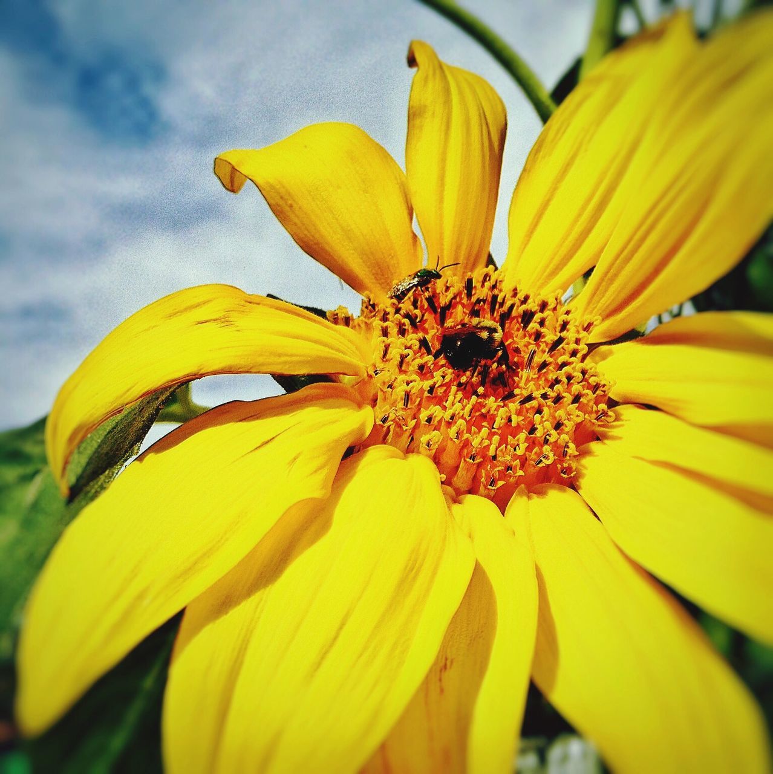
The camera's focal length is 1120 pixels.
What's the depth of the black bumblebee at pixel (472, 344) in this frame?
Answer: 19.8 cm
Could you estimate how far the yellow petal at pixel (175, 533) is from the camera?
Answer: 15.9 cm
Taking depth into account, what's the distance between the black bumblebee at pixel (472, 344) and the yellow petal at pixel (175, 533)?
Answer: 6.6 cm
